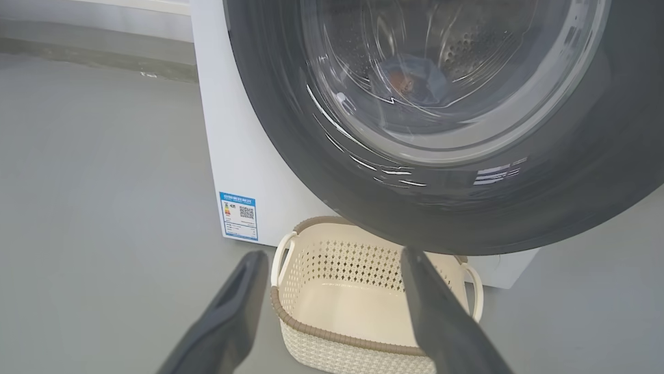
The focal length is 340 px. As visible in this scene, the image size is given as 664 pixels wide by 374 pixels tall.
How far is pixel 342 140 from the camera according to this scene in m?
0.436

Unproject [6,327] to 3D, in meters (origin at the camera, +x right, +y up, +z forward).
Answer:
(-0.459, -0.197, 0.457)

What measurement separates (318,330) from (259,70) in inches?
12.34

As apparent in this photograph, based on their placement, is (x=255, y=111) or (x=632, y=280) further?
(x=632, y=280)

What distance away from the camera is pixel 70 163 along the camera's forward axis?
2.413 ft

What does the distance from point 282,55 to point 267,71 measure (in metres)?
0.026

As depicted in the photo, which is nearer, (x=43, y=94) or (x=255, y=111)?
(x=255, y=111)

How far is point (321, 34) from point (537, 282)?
2.026 ft

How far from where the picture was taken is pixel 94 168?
73.5 cm

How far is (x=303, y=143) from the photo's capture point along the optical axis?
1.449 ft

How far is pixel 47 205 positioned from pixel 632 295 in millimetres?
1181

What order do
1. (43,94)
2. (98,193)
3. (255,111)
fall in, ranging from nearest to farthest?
(255,111)
(98,193)
(43,94)

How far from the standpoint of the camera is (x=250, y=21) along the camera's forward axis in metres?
0.376

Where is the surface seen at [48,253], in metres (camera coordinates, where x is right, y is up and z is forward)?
(-0.475, -0.112, 0.559)

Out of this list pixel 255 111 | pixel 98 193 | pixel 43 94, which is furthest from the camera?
pixel 43 94

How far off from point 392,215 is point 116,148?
28.08 inches

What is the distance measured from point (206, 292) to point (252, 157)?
23.6 centimetres

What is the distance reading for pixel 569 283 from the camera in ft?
2.152

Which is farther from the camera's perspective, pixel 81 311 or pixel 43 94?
pixel 43 94

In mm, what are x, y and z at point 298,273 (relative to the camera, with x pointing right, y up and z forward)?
(-53, -139, 534)

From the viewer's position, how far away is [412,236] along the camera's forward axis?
0.392 meters

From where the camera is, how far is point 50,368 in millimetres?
426

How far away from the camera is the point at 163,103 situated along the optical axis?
100.9cm
